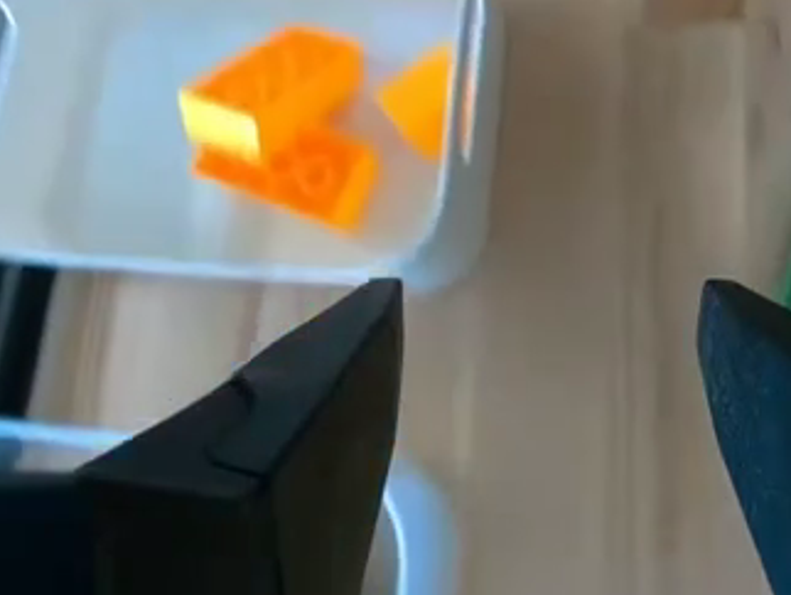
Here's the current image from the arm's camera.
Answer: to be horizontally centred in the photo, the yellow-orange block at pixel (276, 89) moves right.
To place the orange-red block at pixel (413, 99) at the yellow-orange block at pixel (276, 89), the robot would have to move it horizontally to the left in the image.
